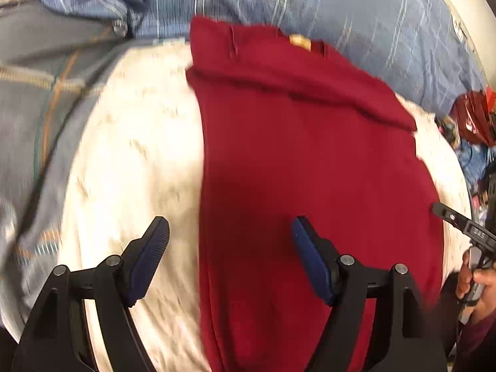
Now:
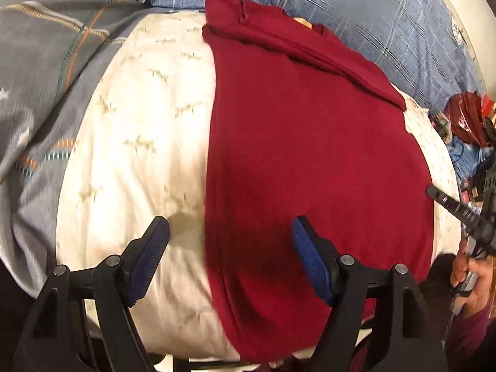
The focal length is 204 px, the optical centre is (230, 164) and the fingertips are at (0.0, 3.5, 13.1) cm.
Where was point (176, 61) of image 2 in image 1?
[158, 121]
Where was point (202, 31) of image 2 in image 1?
[186, 75]
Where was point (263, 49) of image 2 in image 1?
[259, 90]
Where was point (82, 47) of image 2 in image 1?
[56, 108]
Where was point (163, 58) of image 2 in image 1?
[143, 117]
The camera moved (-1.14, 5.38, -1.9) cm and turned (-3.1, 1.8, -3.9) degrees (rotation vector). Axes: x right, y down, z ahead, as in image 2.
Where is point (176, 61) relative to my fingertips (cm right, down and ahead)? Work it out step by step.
Match in image 1: (158, 121)
Lens distortion: too large to triangulate
Estimated depth: about 18.2 cm
Right of the camera: about -5.5 cm
Down from the camera: about -10.4 cm
Offset = (right, down, depth) - fingertips = (-5.5, -10.4, 18.2) - (0.0, 3.5, 13.1) = (-5.5, -13.9, 5.1) cm
Between the fingers? no
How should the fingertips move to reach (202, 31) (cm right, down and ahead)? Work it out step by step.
Match in image 1: (186, 75)
Lens distortion: too large to triangulate
Estimated depth: about 20.7 cm
Right of the camera: about -3.4 cm
Down from the camera: about -16.2 cm
Offset = (right, down, depth) - fingertips = (-3.4, -16.2, 20.7) - (0.0, 3.5, 13.1) = (-3.4, -19.7, 7.6) cm
Between the fingers? no
